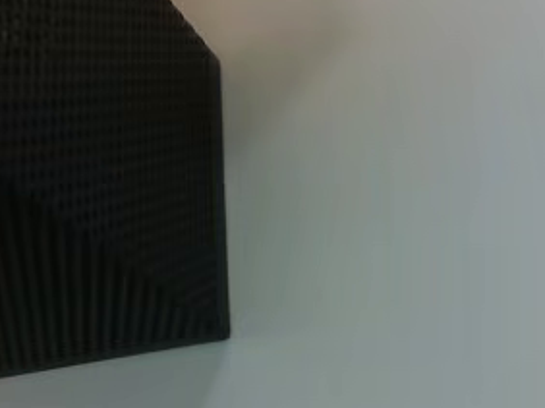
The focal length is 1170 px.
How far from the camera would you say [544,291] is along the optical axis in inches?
9.32

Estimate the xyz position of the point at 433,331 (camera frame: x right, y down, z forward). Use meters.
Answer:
(0.033, 0.026, 0.242)

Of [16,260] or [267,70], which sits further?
[267,70]

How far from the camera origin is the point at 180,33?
0.870 ft

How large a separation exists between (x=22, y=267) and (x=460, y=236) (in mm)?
92

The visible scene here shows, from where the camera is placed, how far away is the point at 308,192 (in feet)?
0.873

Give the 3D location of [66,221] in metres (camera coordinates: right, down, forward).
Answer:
(-0.035, 0.003, 0.198)

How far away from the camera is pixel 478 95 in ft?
0.852

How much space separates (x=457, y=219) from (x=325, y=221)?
2.9 cm

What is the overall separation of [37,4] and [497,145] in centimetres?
10.4

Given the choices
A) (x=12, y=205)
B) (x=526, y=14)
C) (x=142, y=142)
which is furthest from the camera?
(x=526, y=14)

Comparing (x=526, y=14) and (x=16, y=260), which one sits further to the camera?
(x=526, y=14)

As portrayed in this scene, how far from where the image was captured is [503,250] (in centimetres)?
24.3

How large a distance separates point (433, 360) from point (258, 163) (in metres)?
0.065

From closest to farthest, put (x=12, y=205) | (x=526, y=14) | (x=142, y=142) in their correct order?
(x=12, y=205), (x=142, y=142), (x=526, y=14)

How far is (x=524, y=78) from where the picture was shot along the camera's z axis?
257mm

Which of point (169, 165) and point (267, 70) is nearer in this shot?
point (169, 165)

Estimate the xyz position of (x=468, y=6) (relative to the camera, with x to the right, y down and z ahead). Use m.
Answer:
(0.044, -0.044, 0.270)

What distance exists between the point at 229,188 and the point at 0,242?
81 millimetres

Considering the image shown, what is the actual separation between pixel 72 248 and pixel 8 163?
0.030 metres

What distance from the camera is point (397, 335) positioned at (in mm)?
244

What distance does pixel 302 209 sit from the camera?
26.5 cm

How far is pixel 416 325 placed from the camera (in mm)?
243
